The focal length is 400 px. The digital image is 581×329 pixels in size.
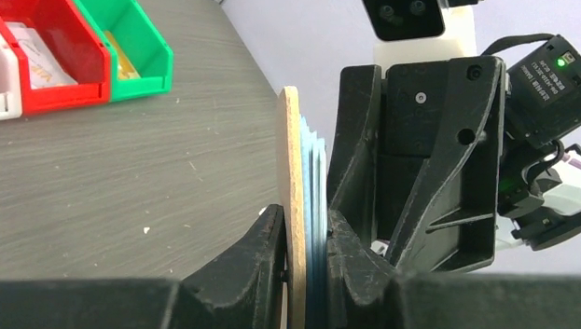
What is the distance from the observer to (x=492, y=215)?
18.9 cm

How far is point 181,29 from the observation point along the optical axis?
0.855 meters

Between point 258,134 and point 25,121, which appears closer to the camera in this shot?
point 25,121

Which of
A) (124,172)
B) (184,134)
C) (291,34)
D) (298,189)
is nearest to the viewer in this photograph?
(298,189)

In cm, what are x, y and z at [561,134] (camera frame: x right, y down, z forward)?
(17.0, -1.9, 24.4)

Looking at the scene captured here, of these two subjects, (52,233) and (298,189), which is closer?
(298,189)

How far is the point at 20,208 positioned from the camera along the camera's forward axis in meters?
0.441

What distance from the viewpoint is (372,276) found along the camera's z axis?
0.080 meters

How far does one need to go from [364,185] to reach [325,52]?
0.783 metres

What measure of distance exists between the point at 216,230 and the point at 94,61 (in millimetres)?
291

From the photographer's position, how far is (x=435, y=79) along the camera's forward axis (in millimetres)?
206

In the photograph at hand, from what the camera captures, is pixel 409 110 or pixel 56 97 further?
pixel 56 97

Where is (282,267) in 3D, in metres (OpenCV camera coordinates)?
(-0.002, 0.029, 0.115)

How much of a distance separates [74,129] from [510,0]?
2.540 feet

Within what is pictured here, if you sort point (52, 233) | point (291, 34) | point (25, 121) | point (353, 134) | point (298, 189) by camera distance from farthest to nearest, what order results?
point (291, 34), point (25, 121), point (52, 233), point (353, 134), point (298, 189)

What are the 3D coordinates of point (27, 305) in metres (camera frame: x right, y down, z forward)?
(-0.022, 0.012, 0.034)

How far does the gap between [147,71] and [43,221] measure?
0.305 m

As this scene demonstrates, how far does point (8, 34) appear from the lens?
449 millimetres

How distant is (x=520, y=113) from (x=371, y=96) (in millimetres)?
109

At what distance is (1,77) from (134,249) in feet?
0.789

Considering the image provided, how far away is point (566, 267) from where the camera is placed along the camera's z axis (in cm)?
75.5

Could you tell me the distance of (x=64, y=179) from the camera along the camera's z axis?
1.621 ft

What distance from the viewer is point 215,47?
916 millimetres
